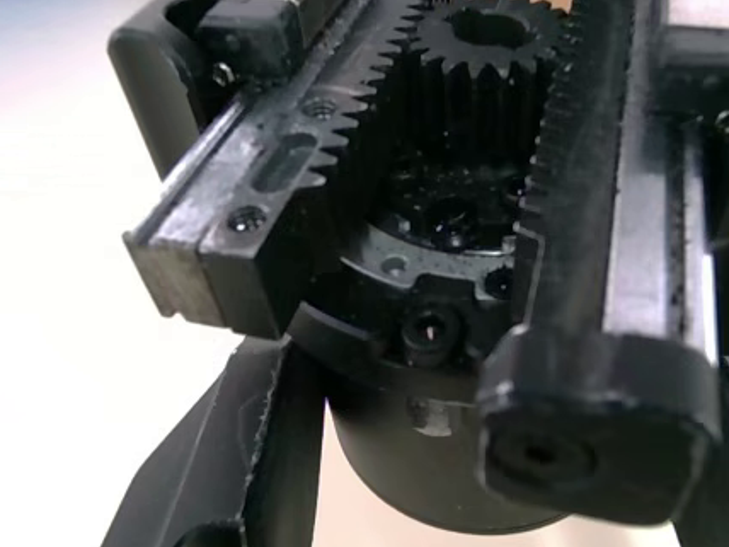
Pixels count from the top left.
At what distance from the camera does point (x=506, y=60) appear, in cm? 7 cm
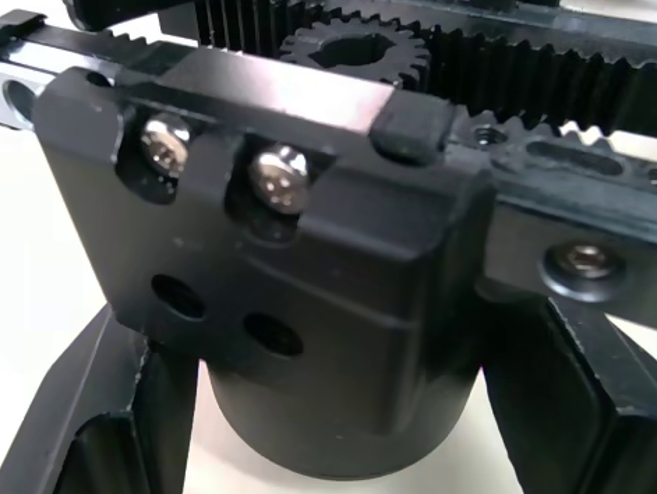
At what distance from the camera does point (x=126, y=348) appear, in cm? 7 cm
